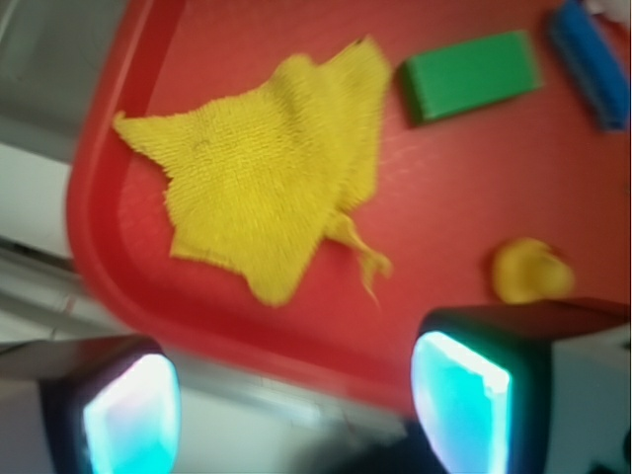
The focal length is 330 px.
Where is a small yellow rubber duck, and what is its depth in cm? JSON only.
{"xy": [531, 270], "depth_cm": 13.9}
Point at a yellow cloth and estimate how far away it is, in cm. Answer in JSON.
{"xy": [263, 183], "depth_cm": 12.3}
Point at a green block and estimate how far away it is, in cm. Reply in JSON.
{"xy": [472, 77], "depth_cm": 13.4}
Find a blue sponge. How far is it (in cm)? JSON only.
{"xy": [592, 60], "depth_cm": 14.1}
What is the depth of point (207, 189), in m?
0.127
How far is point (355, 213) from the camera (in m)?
0.148
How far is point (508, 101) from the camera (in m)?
0.150
